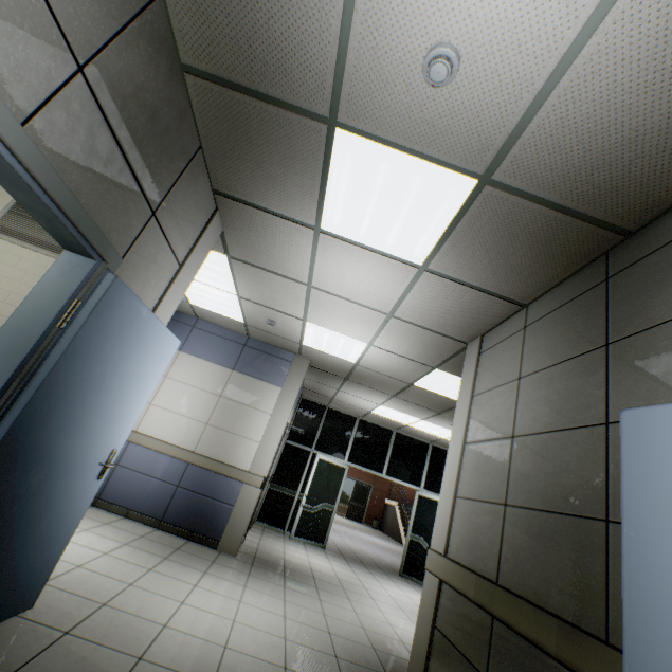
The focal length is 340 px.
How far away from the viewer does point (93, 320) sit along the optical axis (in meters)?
1.98

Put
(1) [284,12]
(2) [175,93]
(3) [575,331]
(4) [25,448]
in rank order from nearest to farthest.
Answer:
(1) [284,12]
(4) [25,448]
(2) [175,93]
(3) [575,331]

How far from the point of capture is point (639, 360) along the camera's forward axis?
1.77 metres

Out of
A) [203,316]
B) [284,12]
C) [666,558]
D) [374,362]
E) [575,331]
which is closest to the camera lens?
[666,558]

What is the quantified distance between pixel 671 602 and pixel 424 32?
95.0 inches

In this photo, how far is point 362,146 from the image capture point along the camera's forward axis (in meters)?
2.16

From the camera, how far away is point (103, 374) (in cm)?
220

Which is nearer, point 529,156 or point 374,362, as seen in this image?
point 529,156

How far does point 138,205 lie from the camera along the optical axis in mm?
2168

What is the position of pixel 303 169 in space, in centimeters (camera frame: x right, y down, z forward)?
(-24, -121, 248)

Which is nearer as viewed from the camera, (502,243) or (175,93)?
(175,93)

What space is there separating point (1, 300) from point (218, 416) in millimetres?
3520

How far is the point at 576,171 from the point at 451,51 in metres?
0.96

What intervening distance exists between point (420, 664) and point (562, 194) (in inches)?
139

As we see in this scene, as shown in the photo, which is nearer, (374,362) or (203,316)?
(374,362)

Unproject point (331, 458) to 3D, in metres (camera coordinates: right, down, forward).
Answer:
(-0.11, 3.15, 8.69)

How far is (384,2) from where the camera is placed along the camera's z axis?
151 centimetres

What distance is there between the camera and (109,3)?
5.00 feet

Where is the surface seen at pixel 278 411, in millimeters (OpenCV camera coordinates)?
(-990, 1303, 5879)

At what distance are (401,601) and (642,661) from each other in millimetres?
5907

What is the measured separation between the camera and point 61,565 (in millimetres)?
2998

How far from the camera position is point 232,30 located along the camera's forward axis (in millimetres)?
1806

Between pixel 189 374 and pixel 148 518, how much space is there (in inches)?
88.1
